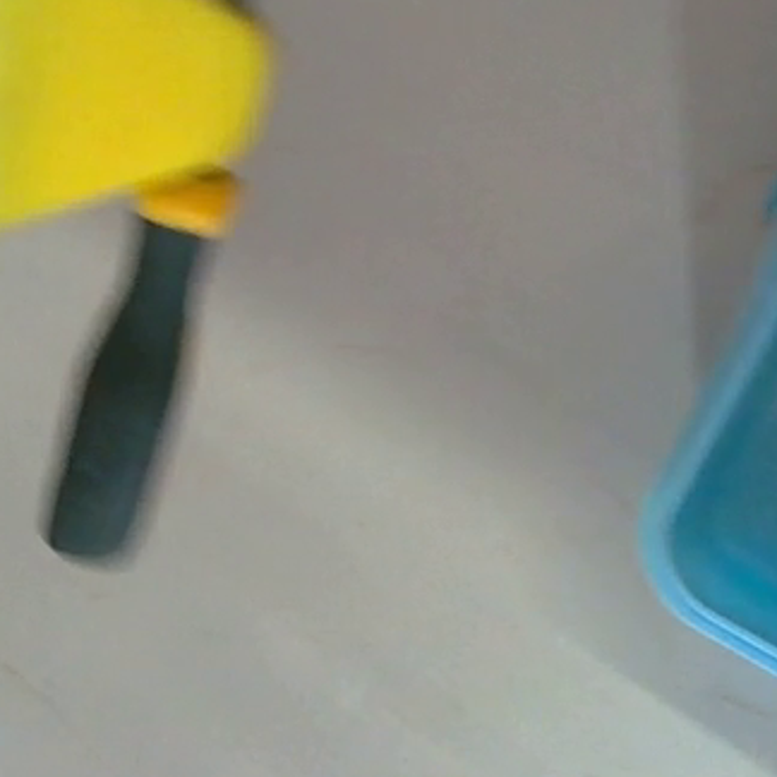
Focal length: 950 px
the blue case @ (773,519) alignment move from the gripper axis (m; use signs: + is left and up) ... -0.12, -0.11
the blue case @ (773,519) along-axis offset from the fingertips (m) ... 0.15
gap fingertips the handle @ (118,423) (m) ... 0.04
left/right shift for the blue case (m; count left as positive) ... -0.12
